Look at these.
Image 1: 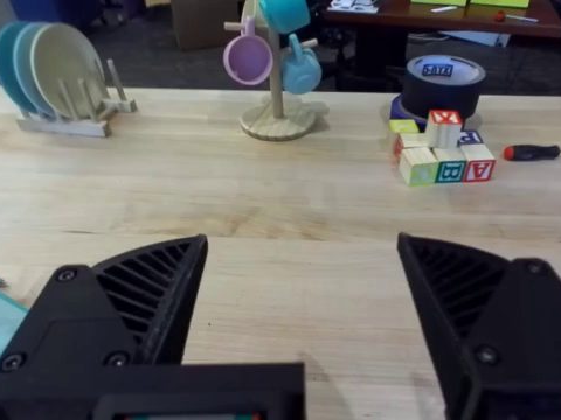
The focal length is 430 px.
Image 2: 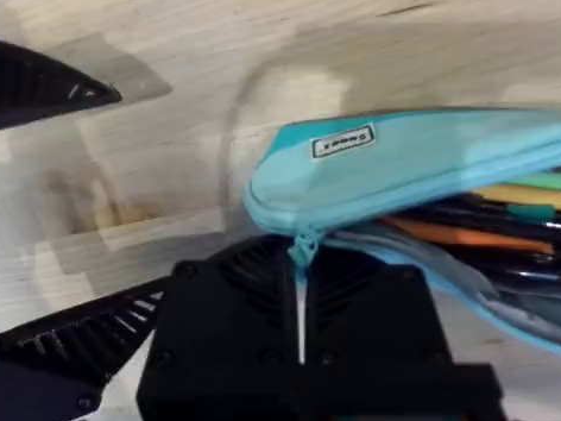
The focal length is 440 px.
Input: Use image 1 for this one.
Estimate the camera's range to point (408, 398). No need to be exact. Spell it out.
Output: Twenty-nine centimetres
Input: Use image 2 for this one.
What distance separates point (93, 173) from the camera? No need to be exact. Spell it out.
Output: Thirty centimetres
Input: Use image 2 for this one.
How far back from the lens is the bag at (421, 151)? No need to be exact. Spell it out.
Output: Twenty centimetres
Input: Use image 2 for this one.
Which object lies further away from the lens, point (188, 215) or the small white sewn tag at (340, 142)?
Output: Point (188, 215)
